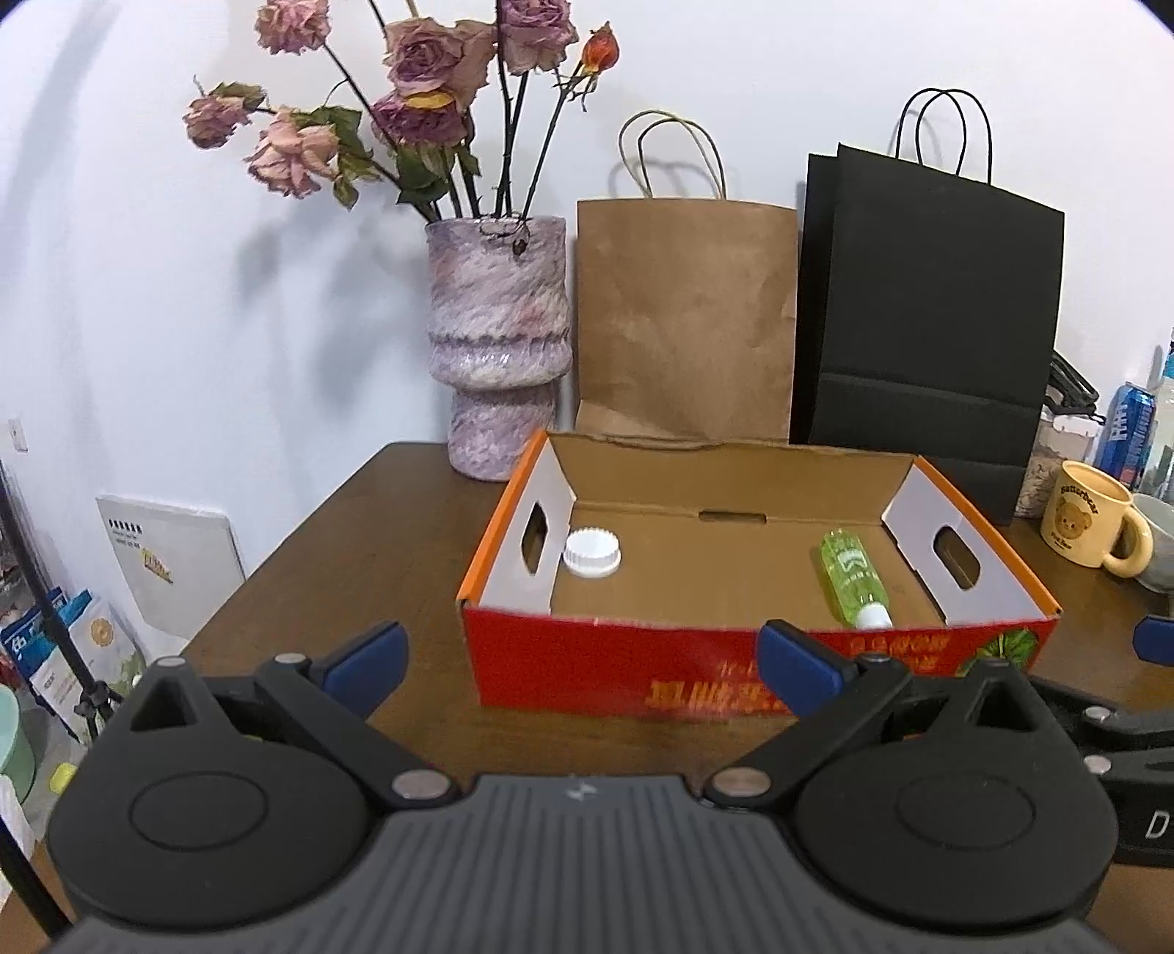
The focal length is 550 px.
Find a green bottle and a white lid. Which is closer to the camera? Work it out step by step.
Green bottle: pixel (856, 576), depth: about 32.4 cm
White lid: pixel (594, 553), depth: about 37.3 cm
Compare the depths: 32.4 < 37.3
Closer to the camera: green bottle
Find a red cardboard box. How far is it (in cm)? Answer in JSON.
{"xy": [587, 660], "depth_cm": 24.1}
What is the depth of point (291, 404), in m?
0.631
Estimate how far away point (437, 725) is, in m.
0.256
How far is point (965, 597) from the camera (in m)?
0.303
